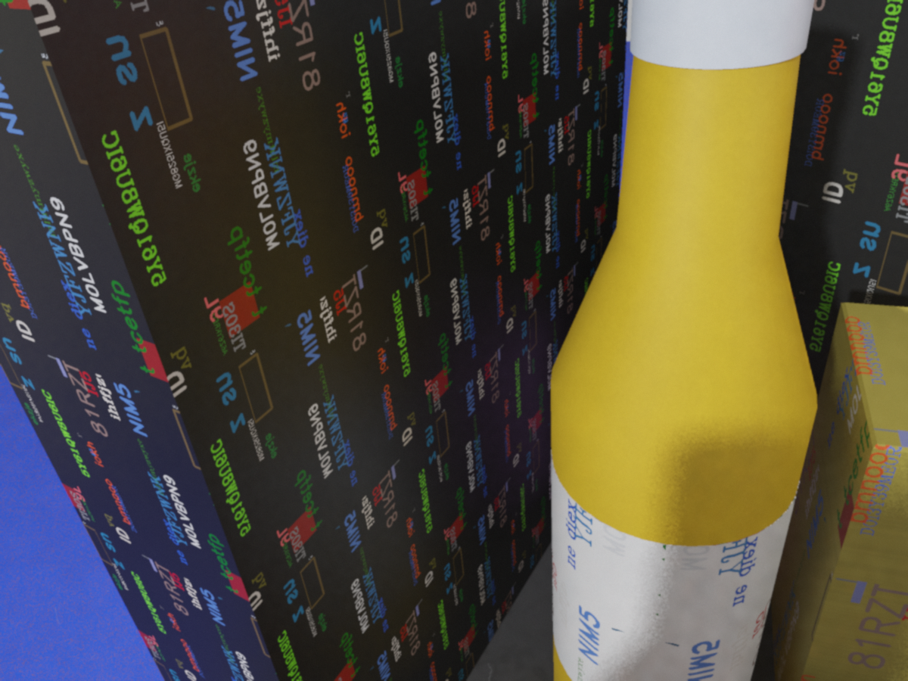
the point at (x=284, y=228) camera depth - 13 cm
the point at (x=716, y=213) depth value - 14 cm
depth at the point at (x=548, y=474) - 29 cm
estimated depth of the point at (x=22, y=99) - 10 cm
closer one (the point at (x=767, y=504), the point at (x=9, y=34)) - the point at (x=9, y=34)
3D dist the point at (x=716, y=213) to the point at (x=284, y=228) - 8 cm
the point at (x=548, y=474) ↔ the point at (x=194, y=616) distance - 15 cm
